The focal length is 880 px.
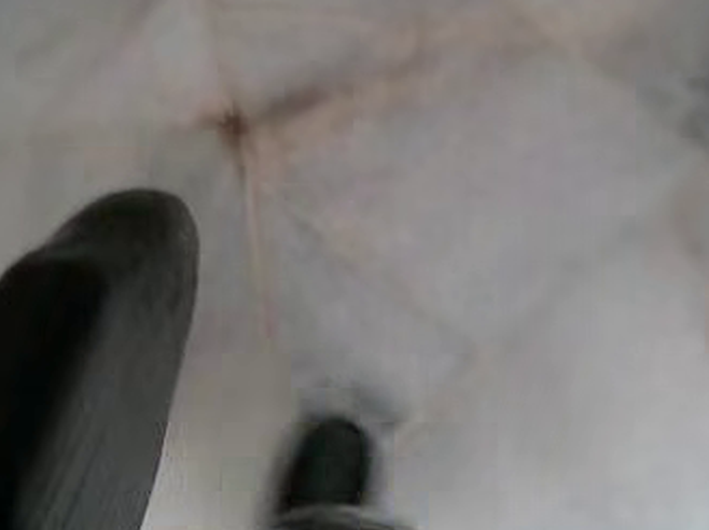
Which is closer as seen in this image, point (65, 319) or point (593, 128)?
point (65, 319)

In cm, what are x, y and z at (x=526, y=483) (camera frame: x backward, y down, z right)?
(-64.2, 15.6, 12.4)

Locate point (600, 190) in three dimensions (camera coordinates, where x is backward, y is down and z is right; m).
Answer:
(-0.665, -0.058, 0.189)

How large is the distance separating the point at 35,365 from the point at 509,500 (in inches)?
24.21

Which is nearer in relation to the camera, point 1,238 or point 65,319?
point 65,319

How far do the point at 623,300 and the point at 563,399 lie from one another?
0.288 ft

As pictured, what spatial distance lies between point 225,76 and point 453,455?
1.125 ft

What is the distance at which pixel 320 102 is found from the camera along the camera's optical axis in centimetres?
68.4

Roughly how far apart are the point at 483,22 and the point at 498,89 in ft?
0.187

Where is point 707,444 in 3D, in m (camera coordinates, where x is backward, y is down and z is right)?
(-0.637, 0.128, 0.254)

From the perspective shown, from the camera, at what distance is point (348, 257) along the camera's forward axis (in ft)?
2.205

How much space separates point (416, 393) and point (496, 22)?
29.7 cm

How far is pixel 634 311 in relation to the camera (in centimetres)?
65.7

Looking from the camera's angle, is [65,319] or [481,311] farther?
[481,311]

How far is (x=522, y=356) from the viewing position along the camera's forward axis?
2.151 ft

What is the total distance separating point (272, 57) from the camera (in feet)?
2.265

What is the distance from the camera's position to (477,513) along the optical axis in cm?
64.4

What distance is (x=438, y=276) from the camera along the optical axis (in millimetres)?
666

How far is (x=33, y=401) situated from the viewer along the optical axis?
0.203 feet

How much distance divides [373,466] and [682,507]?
22.0 centimetres

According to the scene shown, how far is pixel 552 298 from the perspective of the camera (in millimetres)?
661
